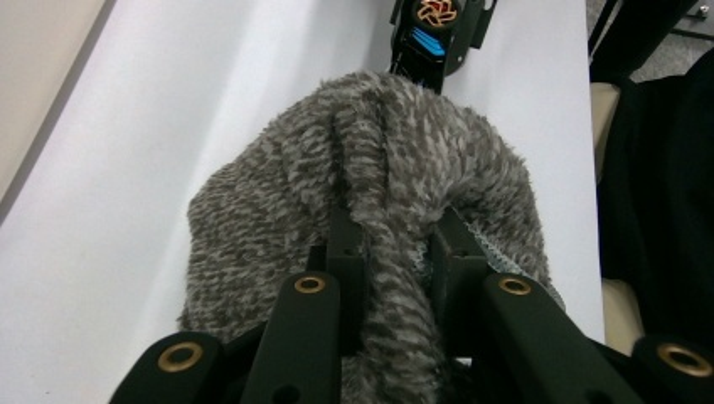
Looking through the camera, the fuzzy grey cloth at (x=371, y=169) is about 3.4 inches away.
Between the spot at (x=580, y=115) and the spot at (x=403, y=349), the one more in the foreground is the spot at (x=403, y=349).
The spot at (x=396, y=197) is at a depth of 3.3 inches.
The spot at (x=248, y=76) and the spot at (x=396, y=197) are 6.8 inches apart.
